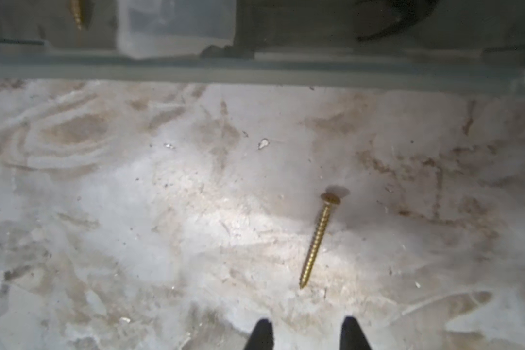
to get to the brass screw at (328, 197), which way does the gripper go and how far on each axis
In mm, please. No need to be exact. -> right by 9; up by 19; forward by 38
